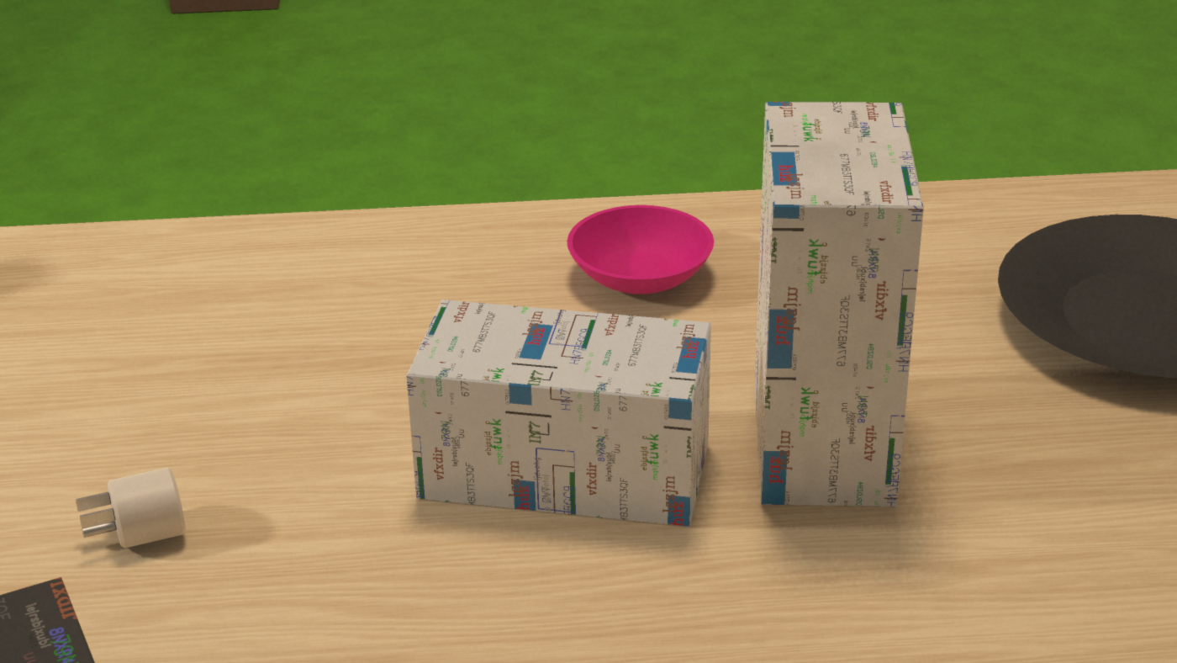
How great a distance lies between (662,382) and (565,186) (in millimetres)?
2061

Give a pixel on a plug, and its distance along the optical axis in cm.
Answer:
[135,509], 86.2 cm

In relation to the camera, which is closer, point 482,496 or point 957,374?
point 482,496

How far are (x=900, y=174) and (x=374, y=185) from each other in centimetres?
214.0

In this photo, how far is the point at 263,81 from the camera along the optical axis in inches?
127.01

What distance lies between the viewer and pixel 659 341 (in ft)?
2.90

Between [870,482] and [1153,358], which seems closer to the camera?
[870,482]

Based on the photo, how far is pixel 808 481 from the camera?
2.910 feet

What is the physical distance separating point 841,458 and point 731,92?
2.33m

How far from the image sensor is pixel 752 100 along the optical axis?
3136mm

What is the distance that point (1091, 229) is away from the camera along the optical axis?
3.519 ft

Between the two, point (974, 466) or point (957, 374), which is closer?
point (974, 466)

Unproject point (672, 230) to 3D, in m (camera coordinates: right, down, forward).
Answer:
(0.047, -0.057, 1.085)

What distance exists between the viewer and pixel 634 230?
3.574 feet

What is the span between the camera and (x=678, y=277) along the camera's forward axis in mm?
1031

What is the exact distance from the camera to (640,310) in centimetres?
103.9

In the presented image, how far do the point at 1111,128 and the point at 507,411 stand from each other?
235.9 centimetres

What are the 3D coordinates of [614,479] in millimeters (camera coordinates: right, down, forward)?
(12, 67, 876)
